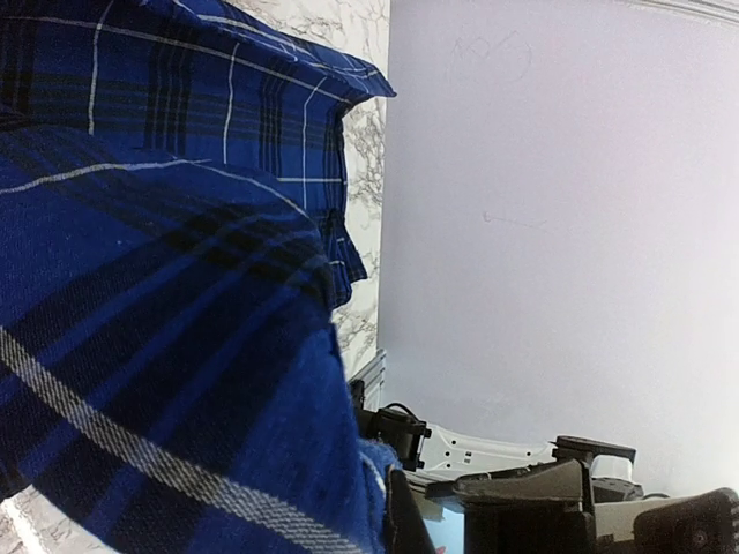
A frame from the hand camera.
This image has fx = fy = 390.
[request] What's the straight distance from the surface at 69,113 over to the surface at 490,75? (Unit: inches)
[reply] 25 inches or so.
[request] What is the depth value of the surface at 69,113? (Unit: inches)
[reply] 7 inches, roughly.
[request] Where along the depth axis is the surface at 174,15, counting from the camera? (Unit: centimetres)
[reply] Approximately 15 centimetres.
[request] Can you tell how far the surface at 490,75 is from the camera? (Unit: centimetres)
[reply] I'd say 60 centimetres.
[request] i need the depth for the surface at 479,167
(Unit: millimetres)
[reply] Roughly 644 millimetres.
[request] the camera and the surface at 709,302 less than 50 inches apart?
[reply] yes
